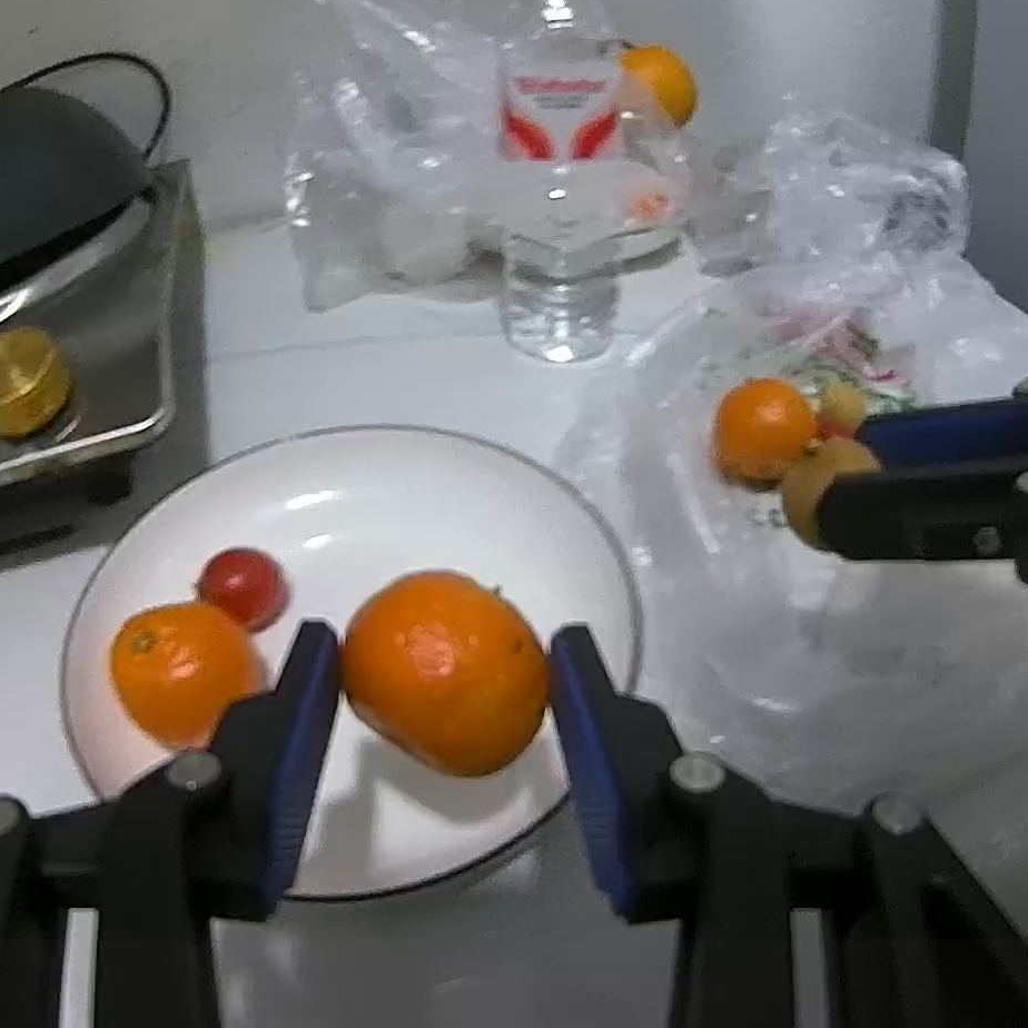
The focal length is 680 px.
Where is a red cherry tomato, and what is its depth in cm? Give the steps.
Pixel: (244, 587)
Endpoints: (208, 561), (285, 610)
Size in pixels = √((285 − 208)² + (610 − 561)²) = 91 px
True size ≈ 3.0 cm
Distance from the camera = focal length × true size ÷ size in pixels = 680 × 3.0 ÷ 91 = 22.4 cm
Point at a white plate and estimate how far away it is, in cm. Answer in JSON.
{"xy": [355, 468], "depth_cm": 26.0}
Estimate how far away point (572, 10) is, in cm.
25.8
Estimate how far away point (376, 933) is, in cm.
14.8
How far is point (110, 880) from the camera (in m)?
0.06
